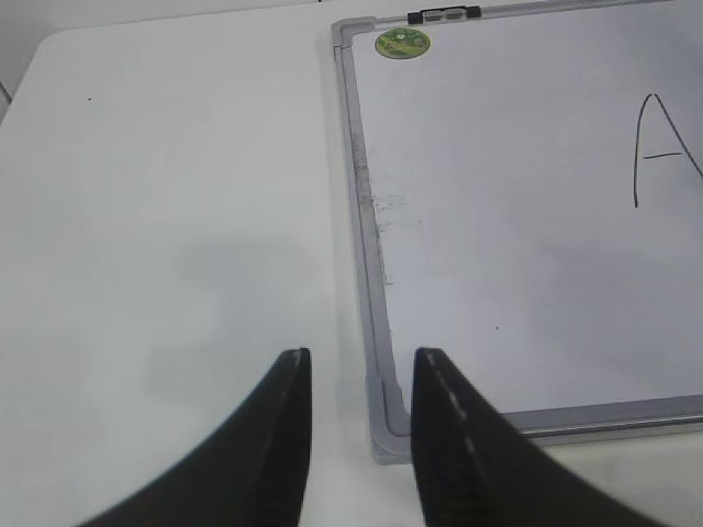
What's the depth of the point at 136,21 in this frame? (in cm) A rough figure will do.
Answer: Its depth is about 61 cm.
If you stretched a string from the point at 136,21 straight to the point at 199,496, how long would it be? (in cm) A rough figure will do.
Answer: About 65 cm apart.
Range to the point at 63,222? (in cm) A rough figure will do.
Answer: 43 cm or so.
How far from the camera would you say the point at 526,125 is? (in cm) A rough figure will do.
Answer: I'd say 45 cm.
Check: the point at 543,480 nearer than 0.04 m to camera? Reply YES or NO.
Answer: NO
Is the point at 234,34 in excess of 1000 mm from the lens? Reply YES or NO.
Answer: NO
